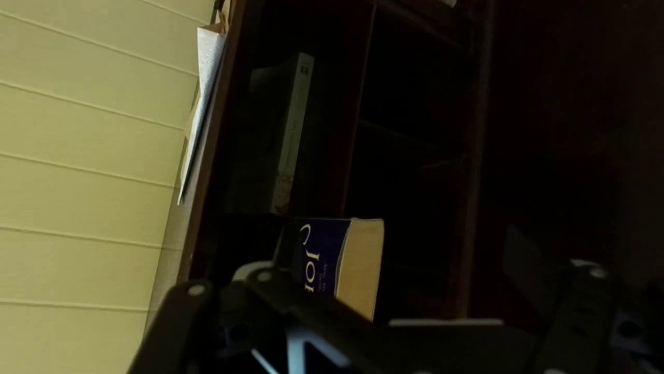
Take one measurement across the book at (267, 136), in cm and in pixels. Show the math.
True span ≈ 19.3 cm
Endpoints: (254, 213), (281, 63)
Span in the image = sqrt((281 - 254)^2 + (213 - 63)^2) = 152 px
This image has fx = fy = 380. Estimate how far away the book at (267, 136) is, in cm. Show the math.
Distance from the camera = focal length * true span / span in the image = 380 * 19.3 / 152 = 48.2 cm
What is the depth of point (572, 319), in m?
0.090
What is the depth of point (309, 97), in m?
0.461
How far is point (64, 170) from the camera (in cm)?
45.8
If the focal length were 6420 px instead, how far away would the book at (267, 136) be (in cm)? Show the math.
Distance from the camera = focal length * true span / span in the image = 6420 * 19.3 / 152 = 815.2 cm
